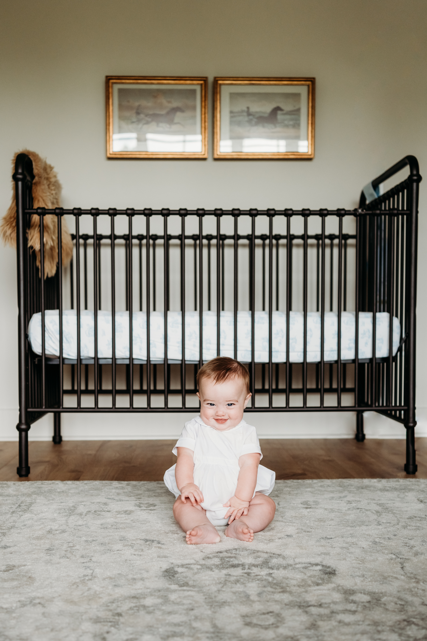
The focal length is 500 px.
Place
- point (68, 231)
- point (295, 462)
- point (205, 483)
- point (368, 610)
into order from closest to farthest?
point (368, 610) < point (205, 483) < point (295, 462) < point (68, 231)

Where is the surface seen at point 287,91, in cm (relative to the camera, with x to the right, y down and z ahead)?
(33, -103, 224)

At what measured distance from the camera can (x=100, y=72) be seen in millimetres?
2229

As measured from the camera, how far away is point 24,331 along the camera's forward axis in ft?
5.19

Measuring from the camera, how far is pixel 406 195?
1842 millimetres

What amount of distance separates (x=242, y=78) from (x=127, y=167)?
0.64 meters

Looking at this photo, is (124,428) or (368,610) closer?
(368,610)

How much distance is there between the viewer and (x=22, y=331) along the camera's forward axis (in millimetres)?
1577

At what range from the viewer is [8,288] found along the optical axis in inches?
87.7

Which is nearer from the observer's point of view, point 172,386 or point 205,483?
point 205,483

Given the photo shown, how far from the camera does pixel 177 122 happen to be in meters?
2.23

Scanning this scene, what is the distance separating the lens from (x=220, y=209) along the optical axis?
5.07 feet

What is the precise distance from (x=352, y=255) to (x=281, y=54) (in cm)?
96

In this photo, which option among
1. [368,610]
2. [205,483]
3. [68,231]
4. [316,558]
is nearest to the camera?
[368,610]

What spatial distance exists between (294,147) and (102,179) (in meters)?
0.88

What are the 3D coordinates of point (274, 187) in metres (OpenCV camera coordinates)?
(0.28, -0.61, 2.28)

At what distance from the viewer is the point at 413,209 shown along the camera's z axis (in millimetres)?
1577

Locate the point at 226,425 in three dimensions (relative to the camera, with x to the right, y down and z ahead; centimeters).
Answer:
(3, 24, 114)

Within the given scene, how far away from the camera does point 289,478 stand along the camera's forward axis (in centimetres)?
154

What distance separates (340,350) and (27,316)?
3.34 feet

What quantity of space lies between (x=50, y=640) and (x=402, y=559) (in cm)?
62

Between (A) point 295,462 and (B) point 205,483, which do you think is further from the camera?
(A) point 295,462

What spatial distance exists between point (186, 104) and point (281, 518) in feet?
5.91
